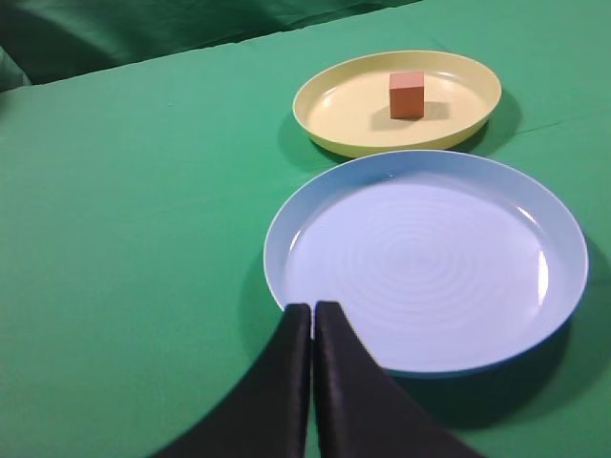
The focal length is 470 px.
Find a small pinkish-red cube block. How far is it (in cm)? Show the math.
Location: (408, 93)
Opposite edges: (406, 72), (406, 119)
Span in the image = 119 - 72 = 47 px
Physical span ≈ 4.7 cm
Distance from the camera = focal length × physical span / span in the image = 470 × 4.7 / 47 = 47.0 cm
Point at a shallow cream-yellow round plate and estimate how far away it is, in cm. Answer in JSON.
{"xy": [334, 95], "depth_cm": 51.5}
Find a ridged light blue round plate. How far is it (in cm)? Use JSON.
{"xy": [427, 259], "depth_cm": 31.7}
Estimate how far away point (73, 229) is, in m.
0.41
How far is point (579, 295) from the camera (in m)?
0.25
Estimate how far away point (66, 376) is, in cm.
29.2
